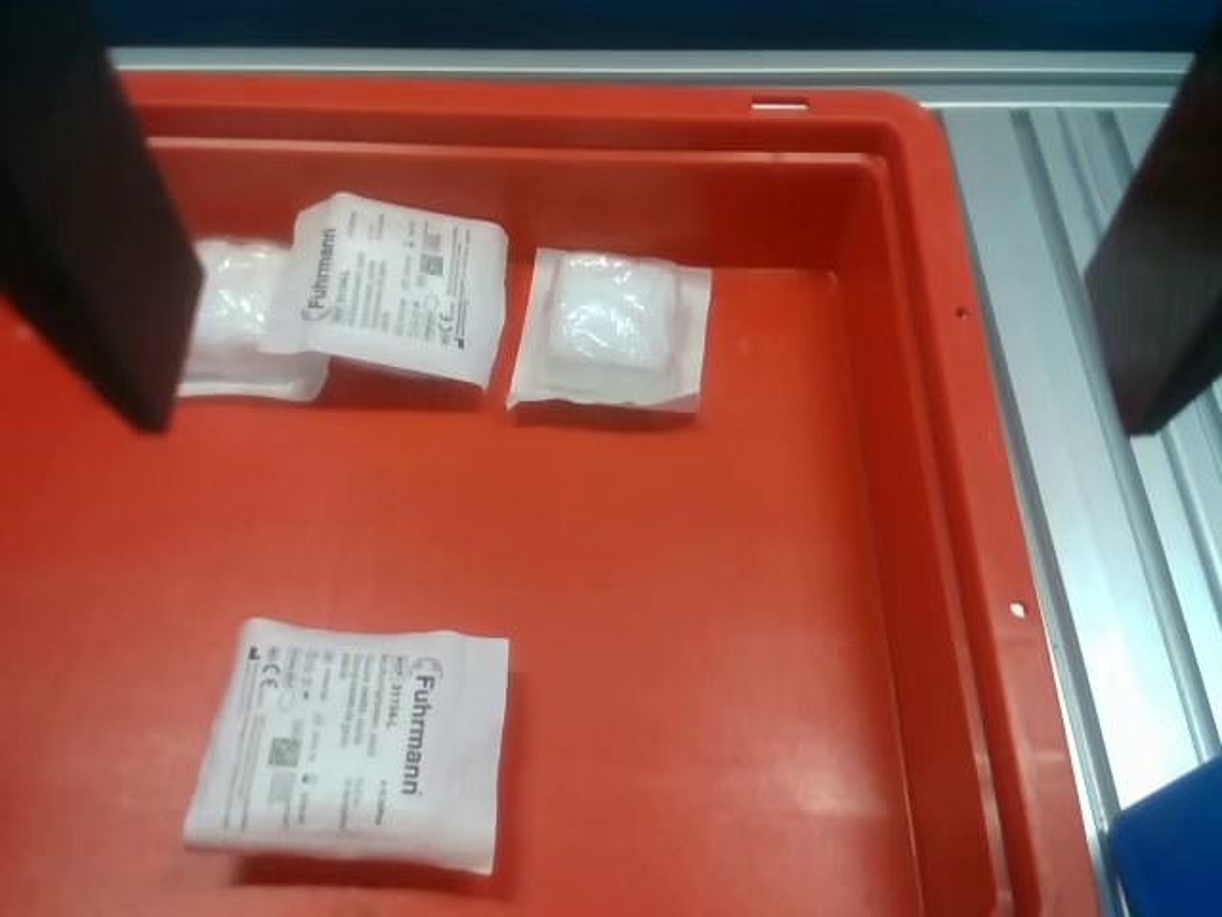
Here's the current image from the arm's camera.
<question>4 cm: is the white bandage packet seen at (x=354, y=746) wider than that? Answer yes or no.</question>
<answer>yes</answer>
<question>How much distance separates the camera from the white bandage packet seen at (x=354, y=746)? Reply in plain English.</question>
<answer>About 34.5 cm.</answer>
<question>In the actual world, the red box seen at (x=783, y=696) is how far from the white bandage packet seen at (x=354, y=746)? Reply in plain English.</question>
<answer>The distance is about 14.2 cm.</answer>
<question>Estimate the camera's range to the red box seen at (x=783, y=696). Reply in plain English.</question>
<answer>It's about 39.1 cm away.</answer>
